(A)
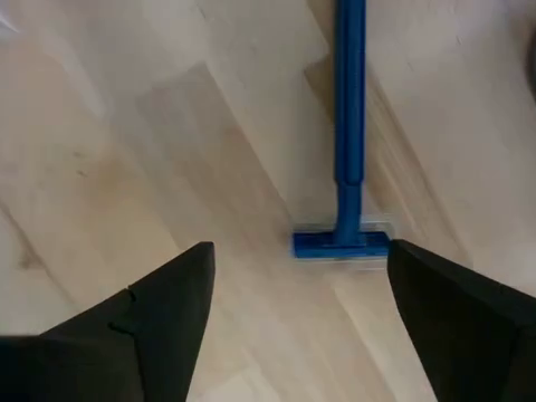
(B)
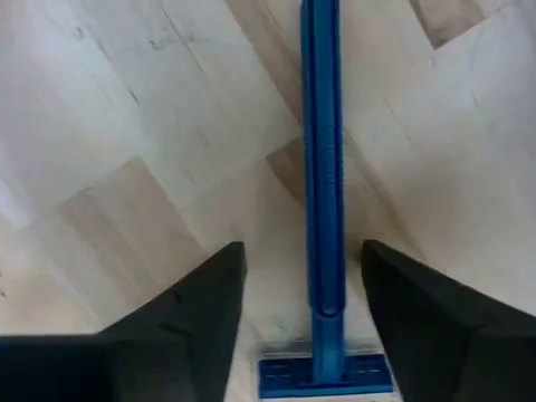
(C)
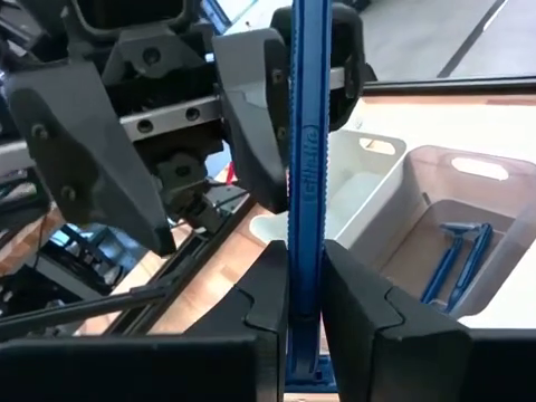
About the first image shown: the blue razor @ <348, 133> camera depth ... 12.9 cm.
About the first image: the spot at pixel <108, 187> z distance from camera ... 13.4 cm.
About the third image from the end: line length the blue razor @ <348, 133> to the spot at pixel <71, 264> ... 11.3 cm.
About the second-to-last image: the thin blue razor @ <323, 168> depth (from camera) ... 9.2 cm.
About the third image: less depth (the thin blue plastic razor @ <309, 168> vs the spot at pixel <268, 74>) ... The thin blue plastic razor @ <309, 168>.
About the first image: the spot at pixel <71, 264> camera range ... 13.7 cm.
